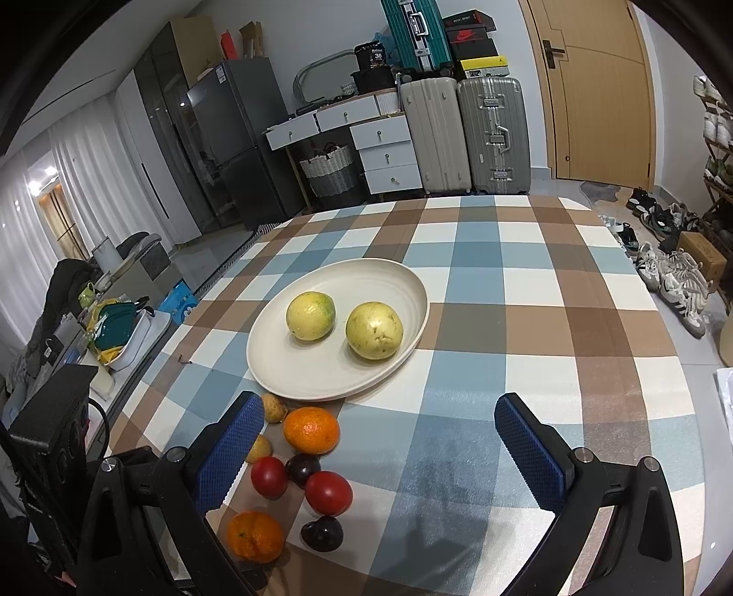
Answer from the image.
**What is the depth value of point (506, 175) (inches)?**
56.0 in

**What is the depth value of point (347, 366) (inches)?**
10.1 in

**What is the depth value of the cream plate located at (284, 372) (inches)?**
10.6 in

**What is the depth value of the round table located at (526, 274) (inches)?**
11.6 in

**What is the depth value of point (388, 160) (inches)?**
65.0 in

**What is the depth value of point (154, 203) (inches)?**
108.9 in

